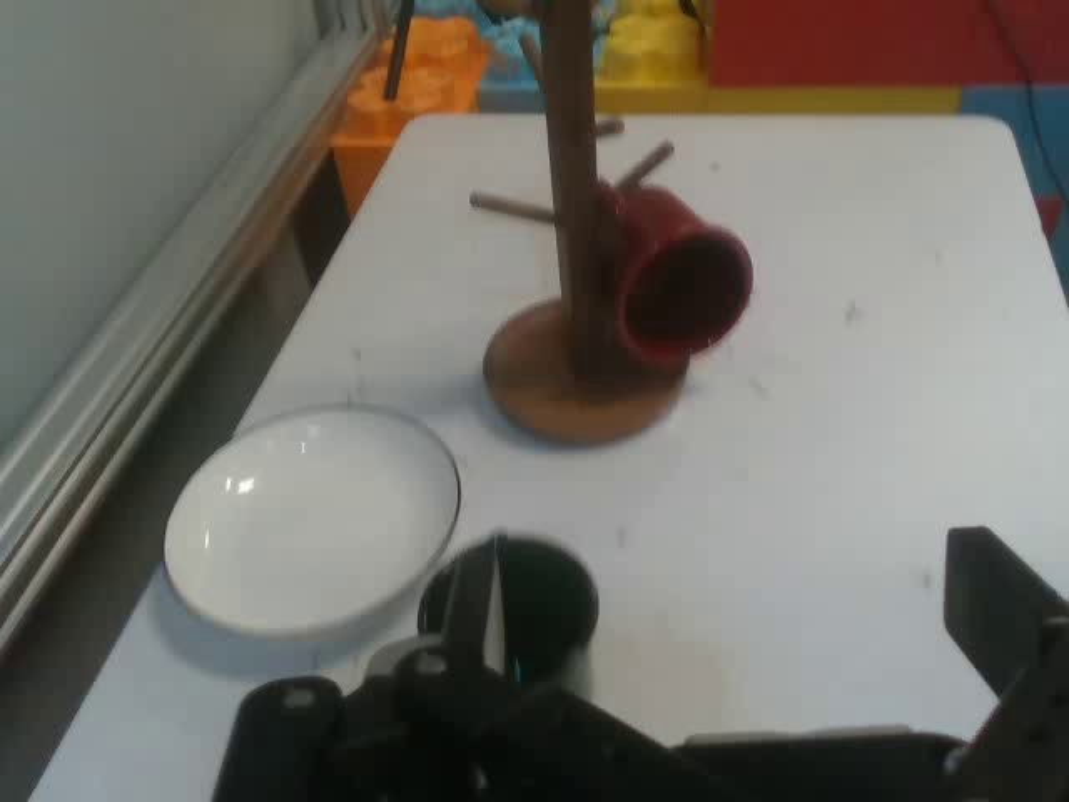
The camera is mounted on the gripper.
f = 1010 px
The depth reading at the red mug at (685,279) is 0.732 m.
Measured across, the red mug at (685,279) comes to 0.090 m.
